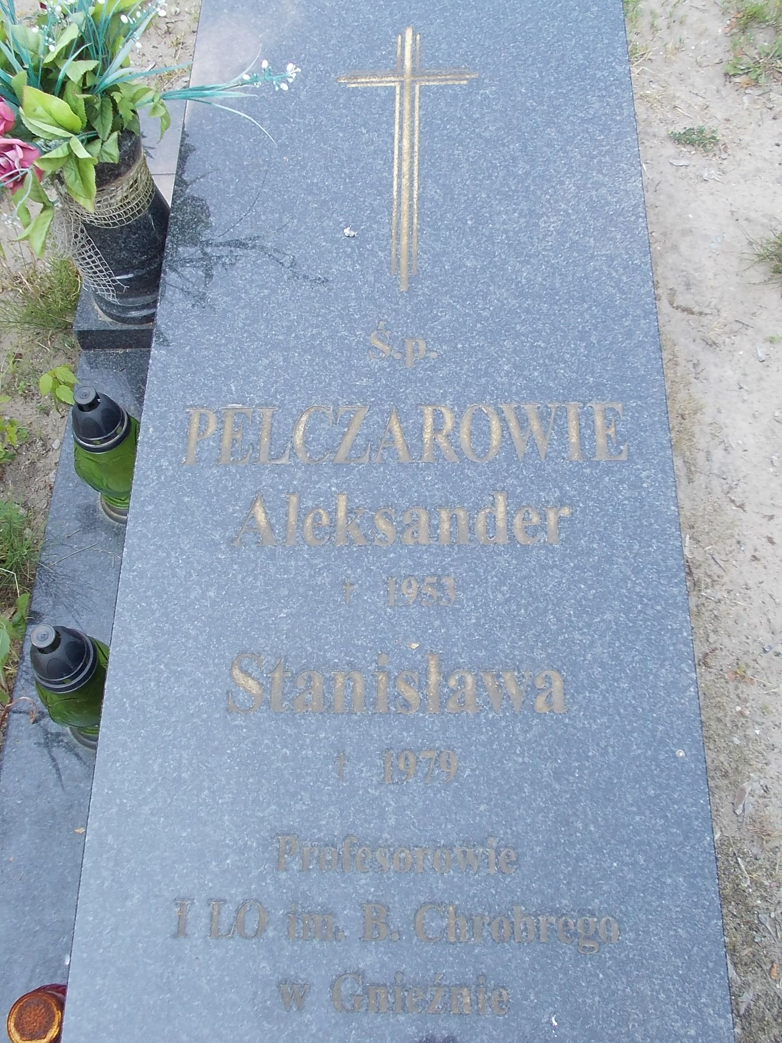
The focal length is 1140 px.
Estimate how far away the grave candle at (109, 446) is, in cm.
150.0
